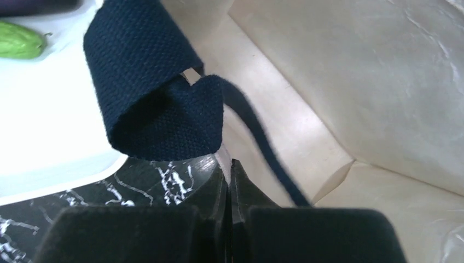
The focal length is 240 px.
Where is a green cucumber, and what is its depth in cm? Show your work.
Pixel: (23, 44)
Endpoints: (22, 27), (22, 58)
Span in pixels = 58 - 27 = 31 px
Real span: about 3.7 cm
Depth = focal length * real span / span in pixels = 240 * 3.7 / 31 = 28.6 cm
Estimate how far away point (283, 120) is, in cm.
35.9
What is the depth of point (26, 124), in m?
0.330
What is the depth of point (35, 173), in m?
0.327
